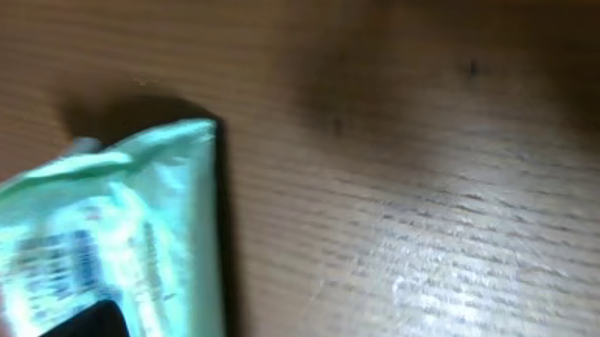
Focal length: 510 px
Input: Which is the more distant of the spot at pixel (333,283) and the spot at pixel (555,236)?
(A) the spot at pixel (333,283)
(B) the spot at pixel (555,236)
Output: (A)
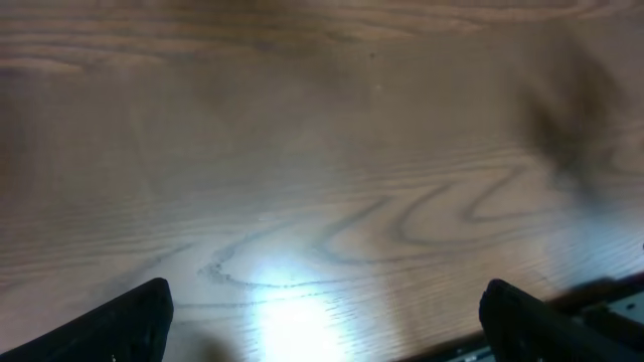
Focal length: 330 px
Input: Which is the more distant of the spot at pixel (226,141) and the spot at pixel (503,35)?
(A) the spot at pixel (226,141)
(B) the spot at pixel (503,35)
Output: (B)
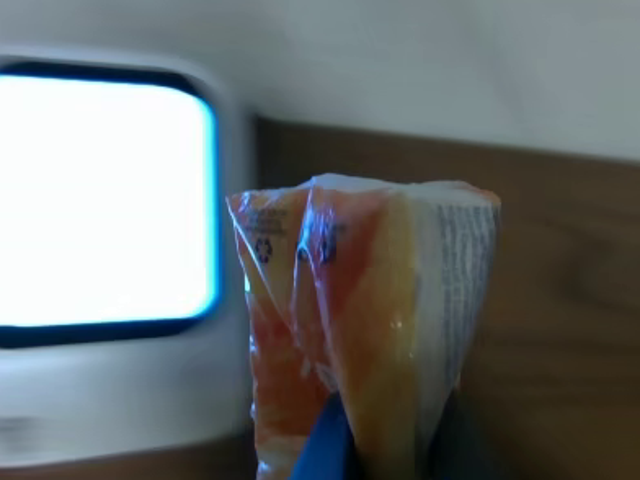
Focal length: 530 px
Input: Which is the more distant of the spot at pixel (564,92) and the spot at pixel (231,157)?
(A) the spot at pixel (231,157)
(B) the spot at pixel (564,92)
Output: (B)
